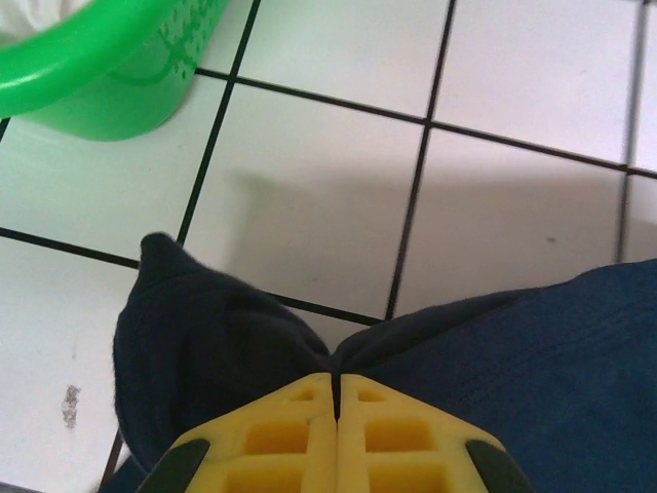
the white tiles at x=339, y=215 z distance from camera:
0.188 m
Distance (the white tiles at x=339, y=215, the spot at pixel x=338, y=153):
0.031 m
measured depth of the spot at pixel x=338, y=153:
0.194 m
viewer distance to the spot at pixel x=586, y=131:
0.199 m
